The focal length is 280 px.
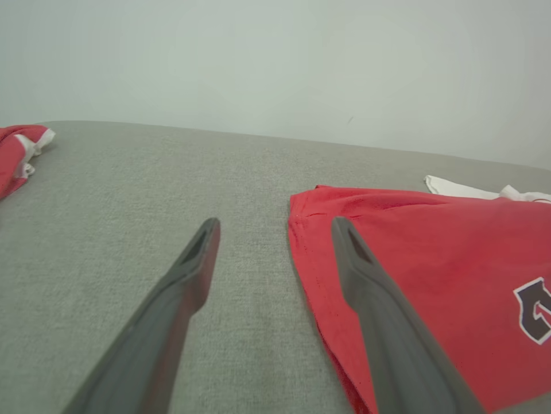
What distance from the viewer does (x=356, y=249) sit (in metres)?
0.090

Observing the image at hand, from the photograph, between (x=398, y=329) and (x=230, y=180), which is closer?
(x=398, y=329)

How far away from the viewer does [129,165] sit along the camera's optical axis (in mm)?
302

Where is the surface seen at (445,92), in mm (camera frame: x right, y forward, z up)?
(376, 617, 253)

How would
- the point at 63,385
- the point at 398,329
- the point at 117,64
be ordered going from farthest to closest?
the point at 117,64
the point at 63,385
the point at 398,329

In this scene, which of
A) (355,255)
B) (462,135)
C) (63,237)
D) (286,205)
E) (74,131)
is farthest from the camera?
(462,135)

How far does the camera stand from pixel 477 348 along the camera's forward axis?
175mm

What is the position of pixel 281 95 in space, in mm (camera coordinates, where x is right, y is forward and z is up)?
(12, 582, 230)

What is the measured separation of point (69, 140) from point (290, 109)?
1.337 ft

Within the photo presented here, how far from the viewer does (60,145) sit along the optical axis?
332mm

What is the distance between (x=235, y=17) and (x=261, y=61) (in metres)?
0.084

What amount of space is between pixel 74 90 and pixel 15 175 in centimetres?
36.5

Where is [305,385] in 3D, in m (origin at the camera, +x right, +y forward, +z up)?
(0.017, 0.156, -0.105)

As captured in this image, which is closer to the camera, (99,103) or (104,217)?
(104,217)

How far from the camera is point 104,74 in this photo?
520mm

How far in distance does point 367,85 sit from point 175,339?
25.03 inches

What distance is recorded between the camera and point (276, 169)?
1.110 feet

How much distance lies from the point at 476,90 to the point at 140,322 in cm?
79.3

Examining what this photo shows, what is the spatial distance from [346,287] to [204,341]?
118mm

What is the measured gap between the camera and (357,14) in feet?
1.710

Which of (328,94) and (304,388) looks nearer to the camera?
(304,388)

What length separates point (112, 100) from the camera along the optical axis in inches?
21.49

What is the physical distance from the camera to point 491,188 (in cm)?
39.2
